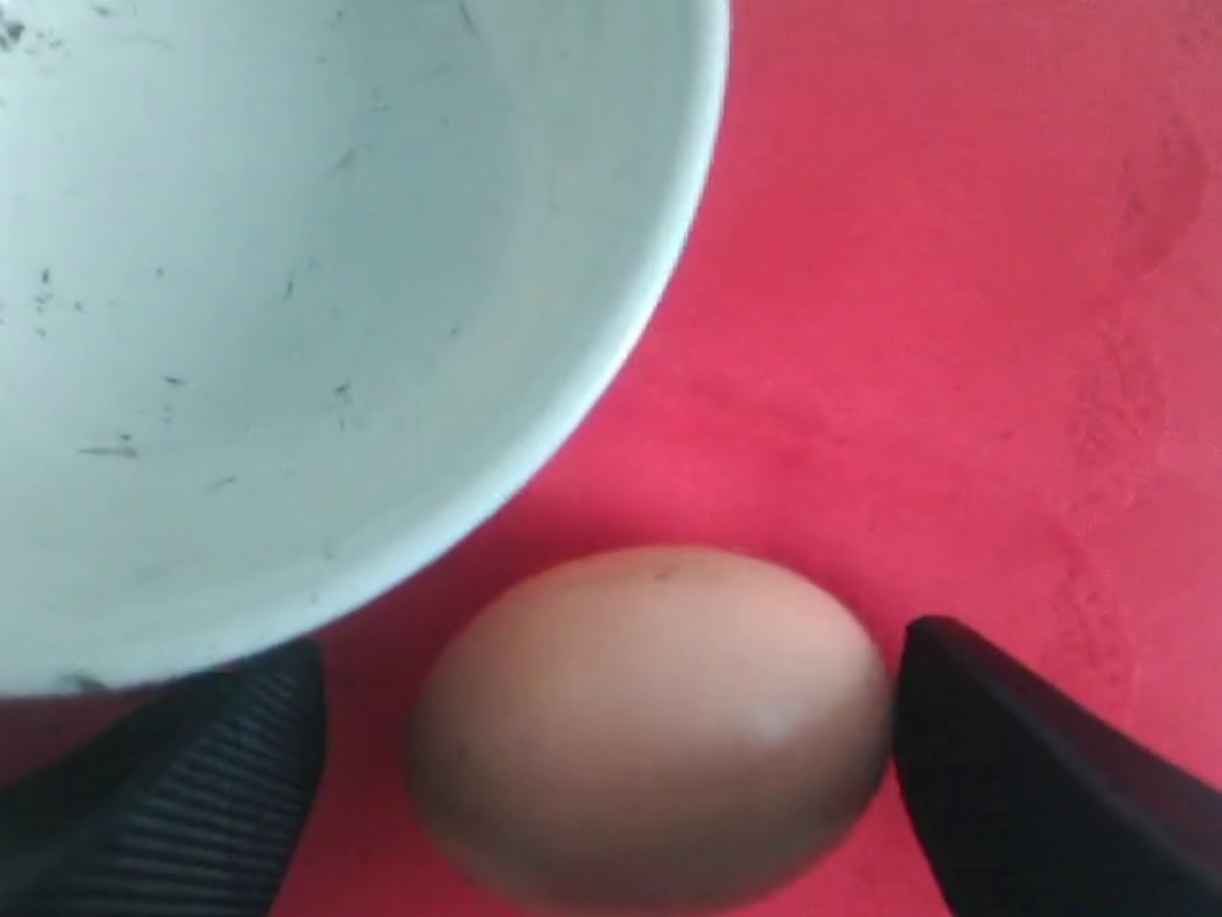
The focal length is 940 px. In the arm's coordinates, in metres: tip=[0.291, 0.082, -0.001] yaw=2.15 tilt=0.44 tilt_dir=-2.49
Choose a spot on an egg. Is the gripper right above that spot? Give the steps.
Egg: pixel (650, 734)
Going straight down, the gripper lands at: (619, 686)
Gap right in the image ≈ 0.002 m
Gap up in the image ≈ 0.000 m
Image right, in the arm's axes = (cos(yaw), sin(yaw)) = (cos(2.15), sin(2.15)) = (-0.547, 0.837)
Image up, in the arm's axes = (-sin(yaw), cos(yaw)) = (-0.837, -0.547)
Move = gap right × image right + gap up × image up = 0.002 × (-0.547, 0.837) + 0.000 × (-0.837, -0.547) = (-0.001, 0.002) m
New position = tip + move = (0.291, 0.082) + (-0.001, 0.002) = (0.290, 0.084) m
Distance to move = √((-0.001)² + 0.002²) = 0.002 m
Lined up (within 0.02 m)? 0.002 < 0.02, so yes
